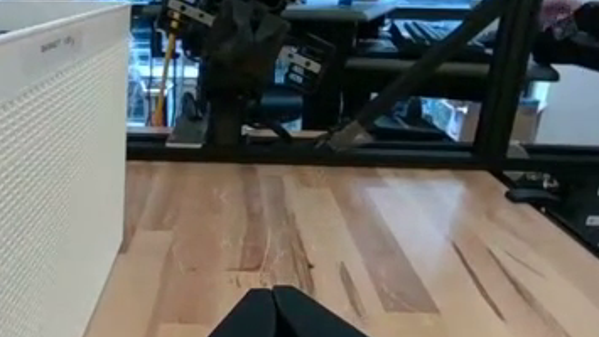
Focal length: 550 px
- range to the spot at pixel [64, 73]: 28 cm
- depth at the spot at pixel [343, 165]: 84 cm
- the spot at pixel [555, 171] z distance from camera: 87 cm
